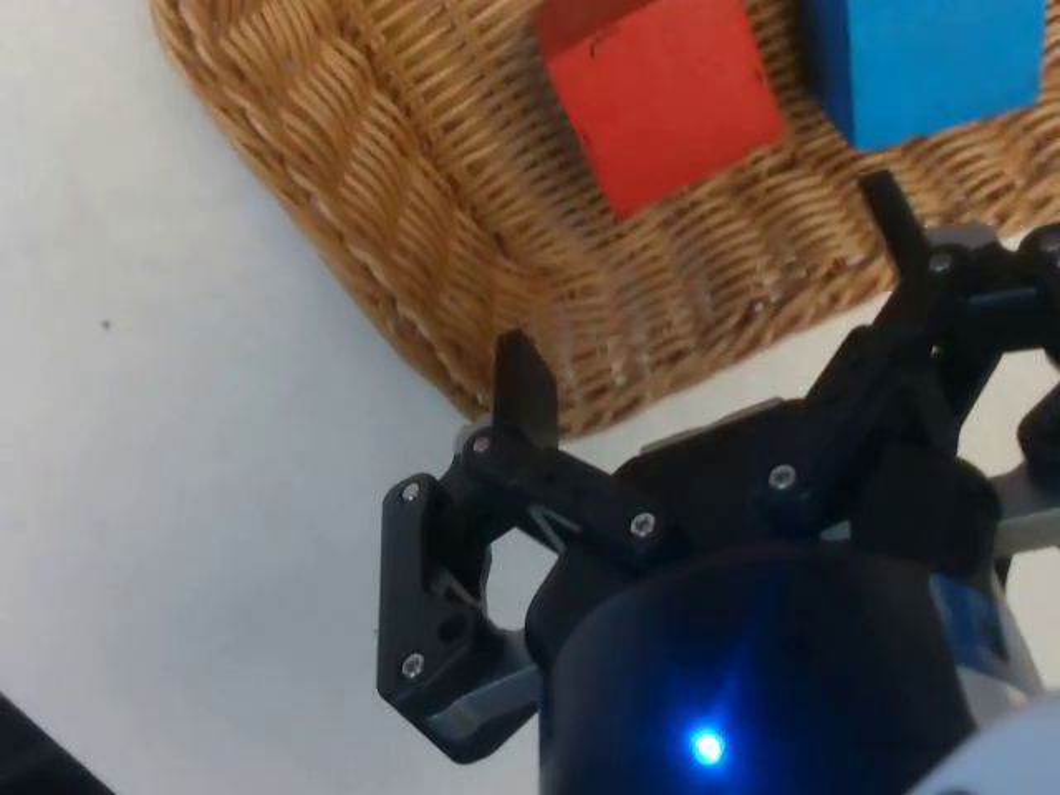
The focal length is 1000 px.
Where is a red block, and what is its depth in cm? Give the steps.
Location: (660, 83)
Opposite edges: (569, 115), (756, 43)
Span in pixels = √((756 − 569)² + (115 − 43)²) = 200 px
True span ≈ 4.7 cm
Depth = focal length × true span / span in pixels = 1000 × 4.7 / 200 = 23.5 cm
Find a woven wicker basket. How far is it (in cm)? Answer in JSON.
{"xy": [403, 125], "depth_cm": 31.2}
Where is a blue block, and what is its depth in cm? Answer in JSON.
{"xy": [903, 70], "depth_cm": 26.2}
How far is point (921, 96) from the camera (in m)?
0.27
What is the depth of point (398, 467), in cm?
41.3
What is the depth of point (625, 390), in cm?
32.6
